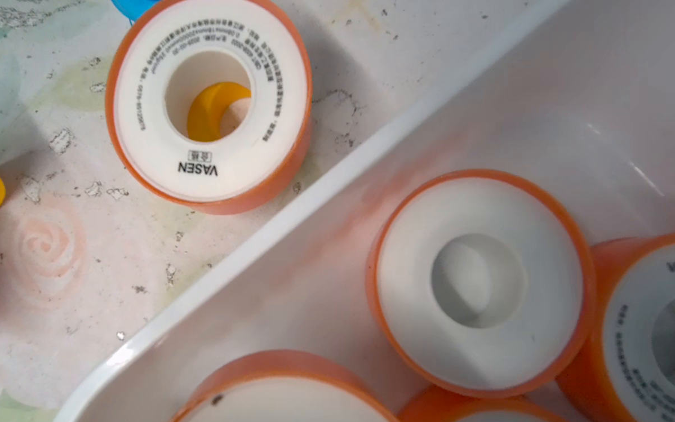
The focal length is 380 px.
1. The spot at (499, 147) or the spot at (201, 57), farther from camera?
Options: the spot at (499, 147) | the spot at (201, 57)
the spot at (499, 147)
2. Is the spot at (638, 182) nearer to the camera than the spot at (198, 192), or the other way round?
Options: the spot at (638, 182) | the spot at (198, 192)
the spot at (198, 192)
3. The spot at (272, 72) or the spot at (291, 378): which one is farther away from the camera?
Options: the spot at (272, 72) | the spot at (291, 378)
the spot at (272, 72)
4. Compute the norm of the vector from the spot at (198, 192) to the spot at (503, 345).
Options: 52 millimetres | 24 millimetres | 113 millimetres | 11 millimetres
113 millimetres
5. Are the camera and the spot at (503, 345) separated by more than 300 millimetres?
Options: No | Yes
No
